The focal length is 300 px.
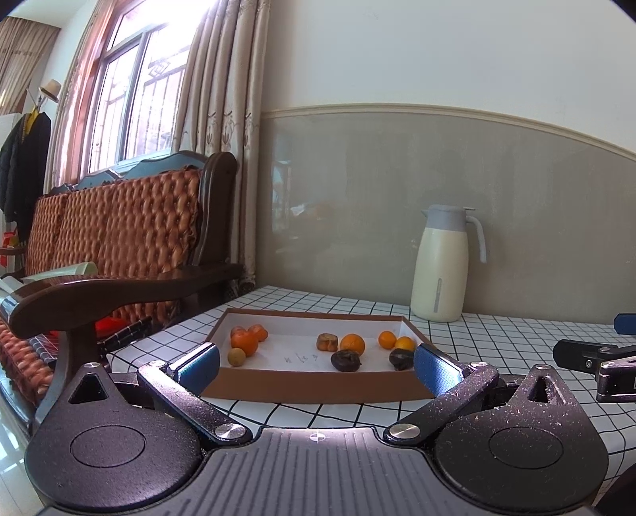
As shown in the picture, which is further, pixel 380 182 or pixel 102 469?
pixel 380 182

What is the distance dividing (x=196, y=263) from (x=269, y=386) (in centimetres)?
53.2

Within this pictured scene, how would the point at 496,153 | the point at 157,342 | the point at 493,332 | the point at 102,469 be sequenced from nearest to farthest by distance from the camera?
the point at 102,469
the point at 157,342
the point at 493,332
the point at 496,153

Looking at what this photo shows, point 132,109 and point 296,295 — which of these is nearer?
point 296,295

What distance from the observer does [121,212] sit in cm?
87.1

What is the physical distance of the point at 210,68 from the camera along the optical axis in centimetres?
80.3

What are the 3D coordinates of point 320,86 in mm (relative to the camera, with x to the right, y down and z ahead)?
(11, -588, 803)

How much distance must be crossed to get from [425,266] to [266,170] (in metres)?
0.562

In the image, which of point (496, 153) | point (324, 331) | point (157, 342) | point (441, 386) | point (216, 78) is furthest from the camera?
point (216, 78)

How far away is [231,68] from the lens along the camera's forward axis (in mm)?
785

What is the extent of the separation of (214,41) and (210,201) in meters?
0.636

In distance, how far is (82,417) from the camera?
1.99 inches

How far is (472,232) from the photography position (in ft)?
2.352

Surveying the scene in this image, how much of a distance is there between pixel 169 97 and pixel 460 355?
156.7 centimetres

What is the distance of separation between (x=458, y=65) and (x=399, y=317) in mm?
765

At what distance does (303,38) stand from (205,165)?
0.576m

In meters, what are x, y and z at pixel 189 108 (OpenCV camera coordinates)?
(-0.445, -0.572, 0.848)

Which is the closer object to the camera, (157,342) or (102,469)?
(102,469)

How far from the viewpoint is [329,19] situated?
29.44 inches

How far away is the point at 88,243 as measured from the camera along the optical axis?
92.1 cm

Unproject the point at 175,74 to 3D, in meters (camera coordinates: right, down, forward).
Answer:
(-0.710, -0.999, 1.116)

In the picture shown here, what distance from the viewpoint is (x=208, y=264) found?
2.559 feet

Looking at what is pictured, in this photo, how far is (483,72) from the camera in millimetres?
631
